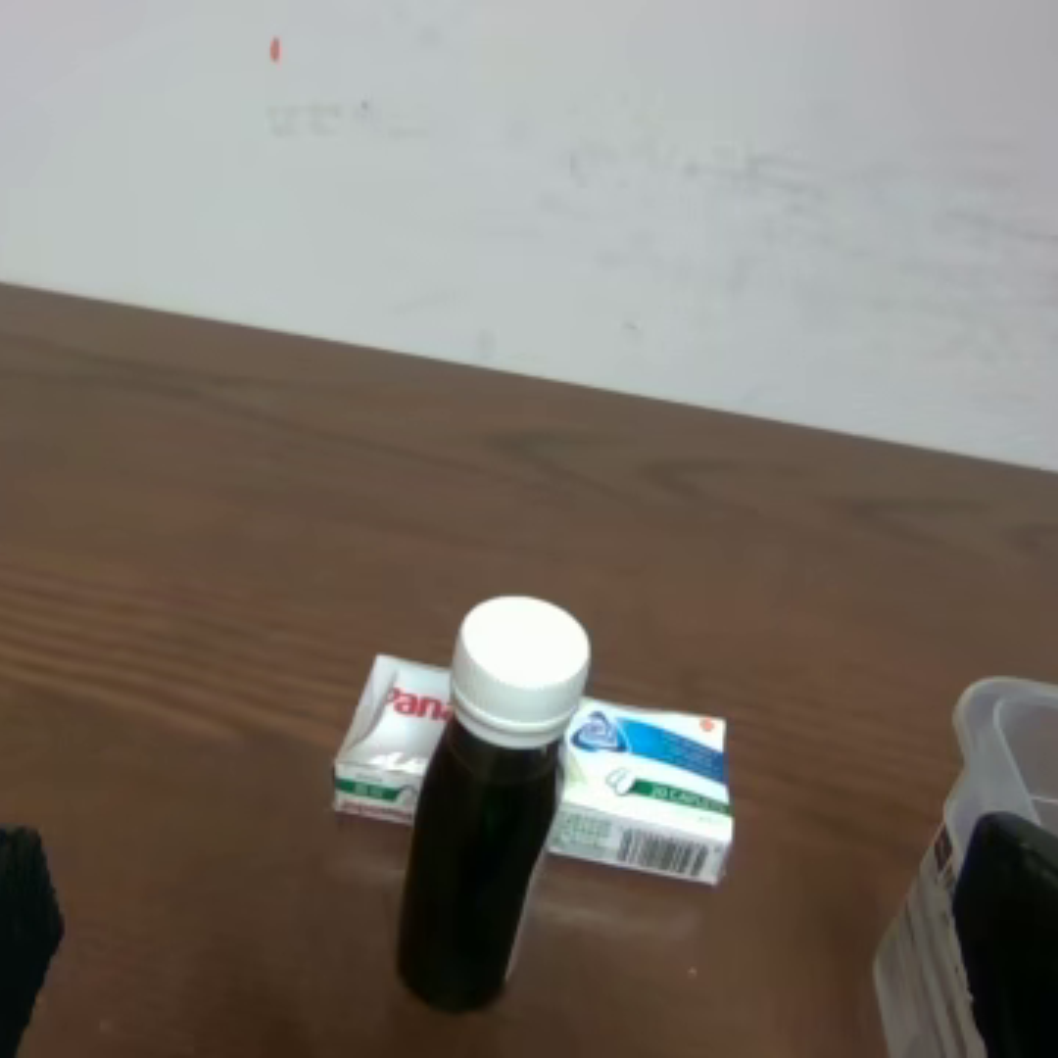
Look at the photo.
Let me know whether the white cap exceeds 7 cm in width. (Y/N)

N

The Panadol box seen at (x=642, y=818) to the white cap seen at (x=518, y=671), how far?

10 cm

checking depth order, the Panadol box or the white cap nearer the camera?

the white cap

